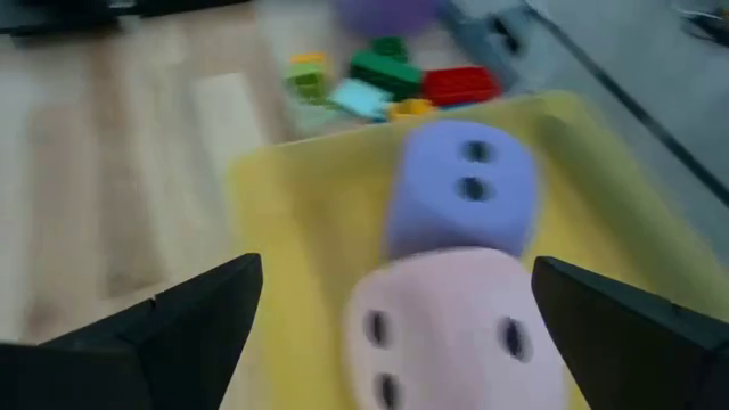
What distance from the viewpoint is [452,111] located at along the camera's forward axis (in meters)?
0.26

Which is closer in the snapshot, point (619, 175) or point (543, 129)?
point (619, 175)

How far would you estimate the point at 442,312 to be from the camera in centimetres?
15.7

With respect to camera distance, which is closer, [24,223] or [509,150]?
[509,150]

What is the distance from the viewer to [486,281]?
0.548 ft

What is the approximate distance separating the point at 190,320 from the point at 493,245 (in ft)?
0.53

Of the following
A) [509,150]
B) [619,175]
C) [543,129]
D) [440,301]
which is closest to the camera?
[440,301]

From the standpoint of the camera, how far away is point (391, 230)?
9.04 inches

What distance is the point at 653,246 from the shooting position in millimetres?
260

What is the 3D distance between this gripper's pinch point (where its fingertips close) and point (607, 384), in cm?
5.5

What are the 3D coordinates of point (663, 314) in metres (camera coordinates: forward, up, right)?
(0.069, -0.021, 0.056)

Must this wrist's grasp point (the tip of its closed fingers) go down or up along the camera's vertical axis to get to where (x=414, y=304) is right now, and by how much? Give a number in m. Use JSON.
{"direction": "down", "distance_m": 0.025}

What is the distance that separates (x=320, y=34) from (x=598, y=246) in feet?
1.06

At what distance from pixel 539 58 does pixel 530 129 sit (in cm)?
7.2

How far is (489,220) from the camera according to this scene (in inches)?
7.61

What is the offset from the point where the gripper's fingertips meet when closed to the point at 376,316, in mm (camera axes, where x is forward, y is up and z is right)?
(66, -33, -5)

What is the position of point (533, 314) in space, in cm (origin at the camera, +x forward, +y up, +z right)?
(16.6, -4.9, 7.5)

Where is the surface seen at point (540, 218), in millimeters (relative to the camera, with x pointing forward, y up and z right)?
(291, -10, 138)

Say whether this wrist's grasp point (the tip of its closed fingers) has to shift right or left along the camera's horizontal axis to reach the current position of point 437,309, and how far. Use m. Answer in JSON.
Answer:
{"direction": "right", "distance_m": 0.020}

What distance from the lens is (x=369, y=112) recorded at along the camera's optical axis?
0.997 feet

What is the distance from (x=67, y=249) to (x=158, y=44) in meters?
0.21

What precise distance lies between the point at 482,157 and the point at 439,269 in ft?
0.26

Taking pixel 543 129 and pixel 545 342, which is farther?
pixel 543 129

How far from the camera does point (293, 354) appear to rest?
0.23 metres

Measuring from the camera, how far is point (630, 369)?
7.3 centimetres

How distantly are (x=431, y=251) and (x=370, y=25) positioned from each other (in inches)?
9.82

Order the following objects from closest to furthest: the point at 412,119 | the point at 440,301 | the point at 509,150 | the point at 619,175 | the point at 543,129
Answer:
the point at 440,301, the point at 509,150, the point at 412,119, the point at 619,175, the point at 543,129
